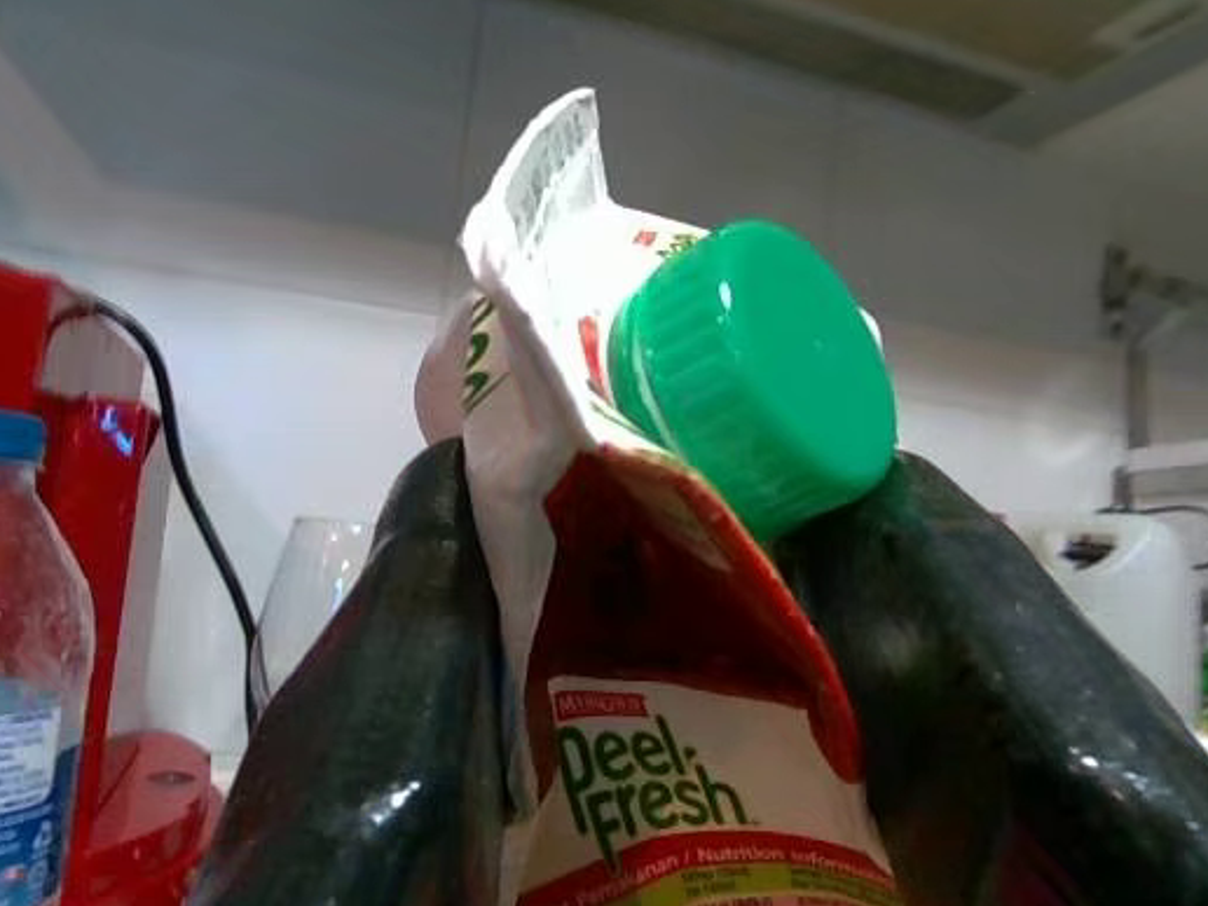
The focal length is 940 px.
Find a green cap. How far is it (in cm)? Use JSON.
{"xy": [743, 357], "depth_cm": 7.0}
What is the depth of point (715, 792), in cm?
8.8
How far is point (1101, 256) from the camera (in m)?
0.815
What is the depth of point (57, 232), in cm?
54.0
